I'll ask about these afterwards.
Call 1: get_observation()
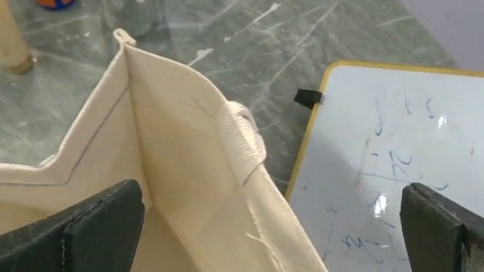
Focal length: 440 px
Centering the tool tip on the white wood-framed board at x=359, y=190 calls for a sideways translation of 7.8 centimetres right.
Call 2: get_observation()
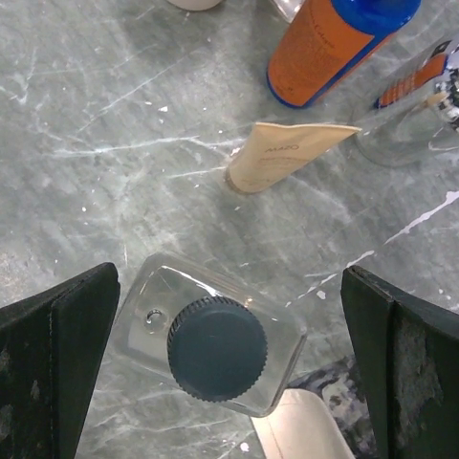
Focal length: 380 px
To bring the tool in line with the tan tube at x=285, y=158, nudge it right.
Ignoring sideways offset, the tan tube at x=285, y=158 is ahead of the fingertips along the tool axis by 8.5 centimetres.
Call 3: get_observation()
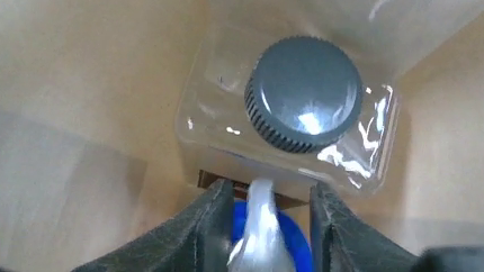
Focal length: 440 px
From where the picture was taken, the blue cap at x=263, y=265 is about 13.7 centimetres away.
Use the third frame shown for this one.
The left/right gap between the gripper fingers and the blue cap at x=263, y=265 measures 0.4 centimetres left.
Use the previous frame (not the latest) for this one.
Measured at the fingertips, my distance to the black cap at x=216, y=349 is 3.5 centimetres.
